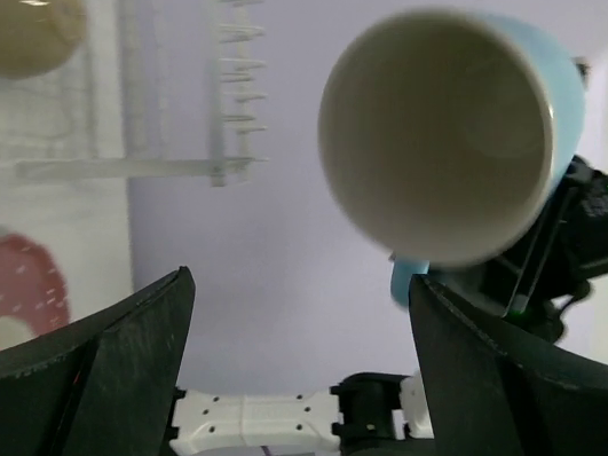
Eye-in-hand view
Operator: Between the spot at pixel (x=407, y=104) and the spot at pixel (x=302, y=188), how much farther out is the latter? Measure in millimetres.
Robot: 649 mm
Operator: I need to know: is the spot at pixel (x=603, y=122) nearer the camera than the spot at pixel (x=108, y=268) is? True or false?
Robot: False
Operator: Tell me the distance from the viewpoint to the spot at pixel (x=583, y=9). Measure in millimetres.
Robot: 785 mm
Operator: Tell me how far into the scene the spot at pixel (x=492, y=372) sits, measured from the camera. Measure in millimetres.
Robot: 76 mm
Operator: The spot at pixel (x=268, y=75) is how far from the camera? Measure in millimetres.
Robot: 800 mm
